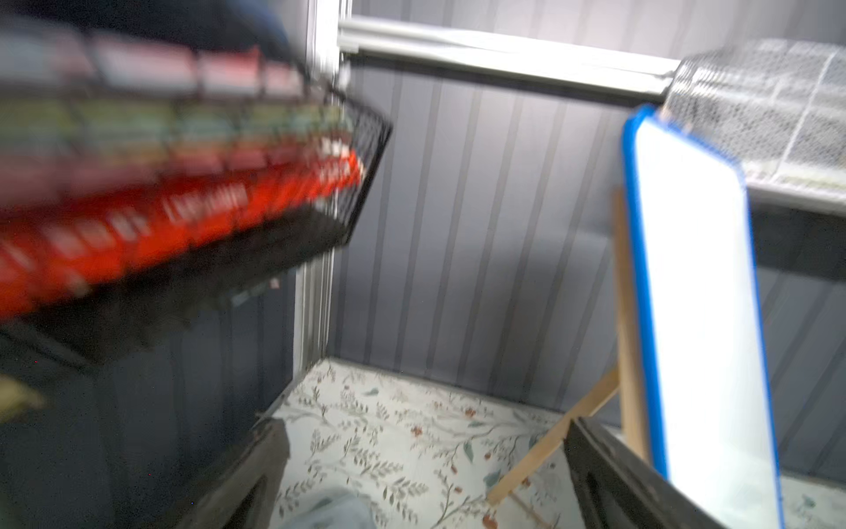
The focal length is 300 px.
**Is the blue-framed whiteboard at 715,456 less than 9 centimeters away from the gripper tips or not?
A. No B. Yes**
A.

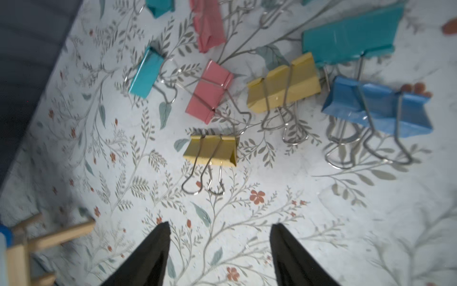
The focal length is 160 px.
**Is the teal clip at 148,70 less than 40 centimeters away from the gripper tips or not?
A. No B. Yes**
B.

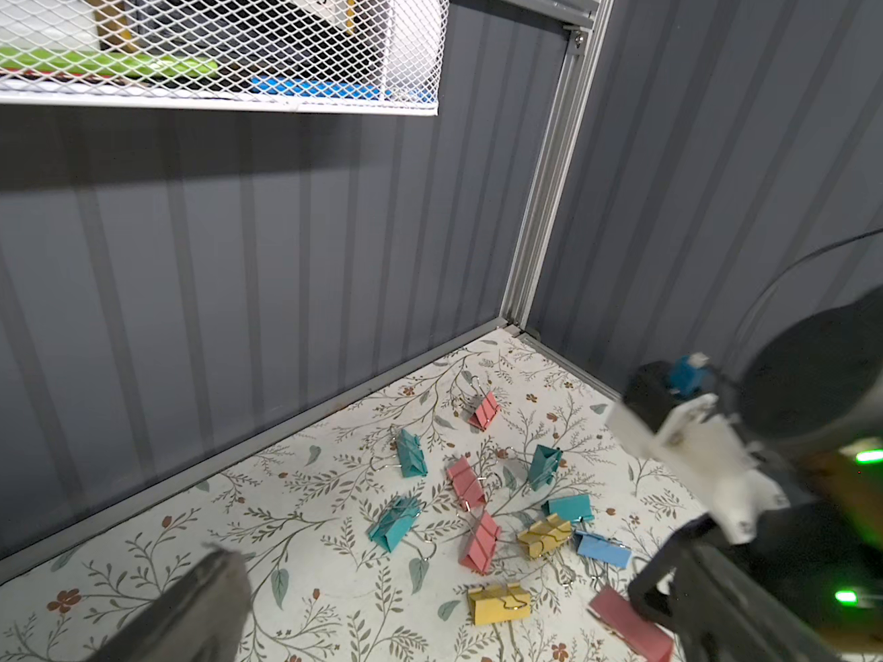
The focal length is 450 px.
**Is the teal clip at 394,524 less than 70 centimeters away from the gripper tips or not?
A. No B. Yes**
B.

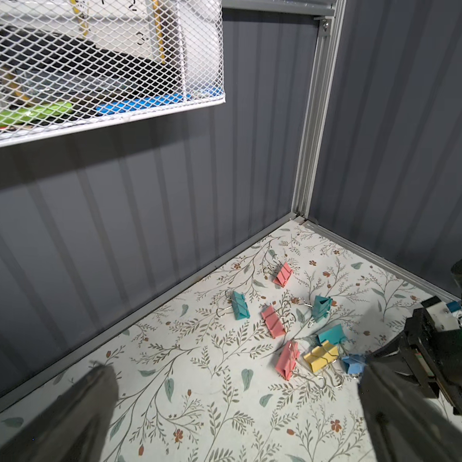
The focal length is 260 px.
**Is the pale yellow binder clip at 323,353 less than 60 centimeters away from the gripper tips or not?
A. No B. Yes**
B.

